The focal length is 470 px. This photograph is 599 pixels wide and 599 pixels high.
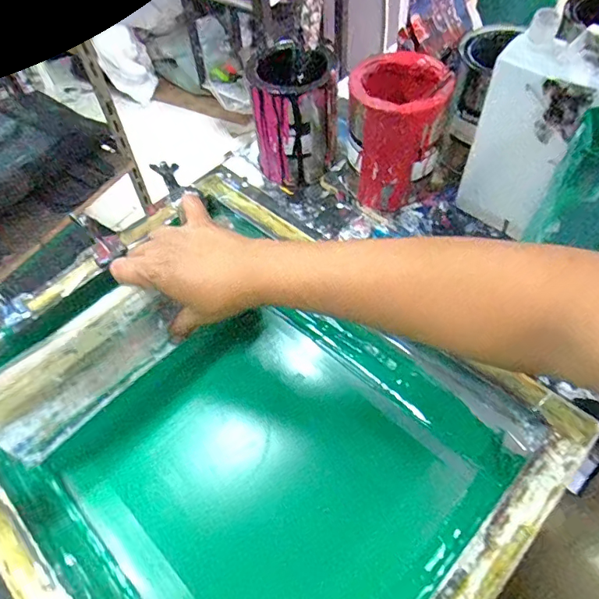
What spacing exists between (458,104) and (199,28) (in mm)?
1628

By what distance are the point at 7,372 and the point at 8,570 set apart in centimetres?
15.0

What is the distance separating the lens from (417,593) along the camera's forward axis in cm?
36.1

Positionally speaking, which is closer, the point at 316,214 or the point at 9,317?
the point at 9,317

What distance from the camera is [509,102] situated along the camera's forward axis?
456 mm

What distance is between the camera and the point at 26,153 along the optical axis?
1.296 metres

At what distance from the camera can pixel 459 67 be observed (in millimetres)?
542

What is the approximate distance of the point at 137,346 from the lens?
1.452ft

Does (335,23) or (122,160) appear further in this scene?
(335,23)

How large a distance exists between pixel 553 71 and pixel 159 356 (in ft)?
1.450

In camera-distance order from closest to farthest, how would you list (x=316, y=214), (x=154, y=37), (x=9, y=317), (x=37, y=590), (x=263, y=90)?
(x=37, y=590)
(x=9, y=317)
(x=263, y=90)
(x=316, y=214)
(x=154, y=37)

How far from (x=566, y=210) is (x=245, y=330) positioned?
1.082 feet

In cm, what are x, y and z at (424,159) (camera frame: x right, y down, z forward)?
(14.3, -16.0, 54.4)

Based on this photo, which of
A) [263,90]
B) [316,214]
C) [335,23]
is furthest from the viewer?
[335,23]

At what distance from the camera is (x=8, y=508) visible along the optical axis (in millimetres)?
389

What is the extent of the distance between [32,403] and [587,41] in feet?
1.803

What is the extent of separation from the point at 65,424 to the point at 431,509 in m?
0.325

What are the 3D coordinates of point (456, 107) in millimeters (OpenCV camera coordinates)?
(188, -230, 568)

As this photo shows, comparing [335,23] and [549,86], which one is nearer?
[549,86]

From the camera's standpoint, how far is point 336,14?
184.7 cm

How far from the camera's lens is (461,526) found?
0.382 m

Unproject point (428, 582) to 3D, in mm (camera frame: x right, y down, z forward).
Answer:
(99, 217, 364)

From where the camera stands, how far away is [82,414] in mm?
430
